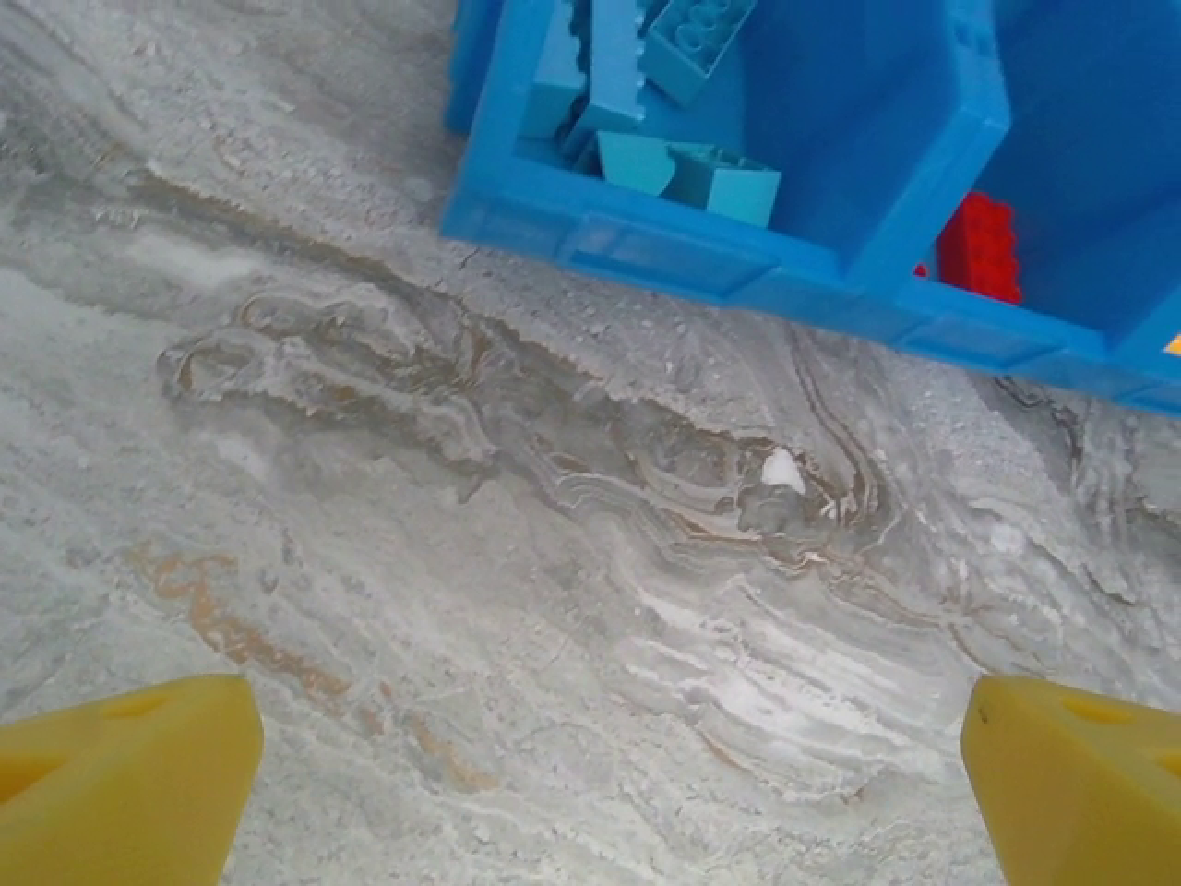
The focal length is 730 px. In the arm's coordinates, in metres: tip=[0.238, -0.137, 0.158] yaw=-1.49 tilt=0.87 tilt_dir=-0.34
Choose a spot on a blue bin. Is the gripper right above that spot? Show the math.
Blue bin: at (888, 109)
Spot straight below the gripper: (401, 699)
Gap right in the picture ≈ 0.133 m
Gap up in the picture ≈ 0.195 m
Picture right, in the arm's axes = (cos(yaw), sin(yaw)) = (cos(-1.49), sin(-1.49)) = (0.081, -0.997)
Picture up, in the arm's axes = (-sin(yaw), cos(yaw)) = (0.997, 0.081)
Move = gap right · picture right + gap up · picture up = 0.133 · (0.081, -0.997) + 0.195 · (0.997, 0.081) = (0.205, -0.117) m
Target = tip + move = (0.238, -0.137) + (0.205, -0.117) = (0.443, -0.254) m
Length of the move = √(0.205² + (-0.117)²) = 0.236 m
Lined up (within 0.02 m)? 0.236 ≥ 0.02, so no
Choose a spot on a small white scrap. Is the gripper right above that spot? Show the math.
Small white scrap: at (781, 471)
Spot straight below the gripper: (401, 699)
Gap right in the picture ≈ 0.147 m
Gap up in the picture ≈ 0.088 m
Picture right, in the arm's axes = (cos(yaw), sin(yaw)) = (cos(-1.49), sin(-1.49)) = (0.081, -0.997)
Picture up, in the arm's axes = (-sin(yaw), cos(yaw)) = (0.997, 0.081)
Move = gap right · picture right + gap up · picture up = 0.147 · (0.081, -0.997) + 0.088 · (0.997, 0.081) = (0.100, -0.139) m
Target = tip + move = (0.238, -0.137) + (0.100, -0.139) = (0.338, -0.276) m
Length of the move = √(0.100² + (-0.139)²) = 0.171 m
Lined up (within 0.02 m)? 0.171 ≥ 0.02, so no
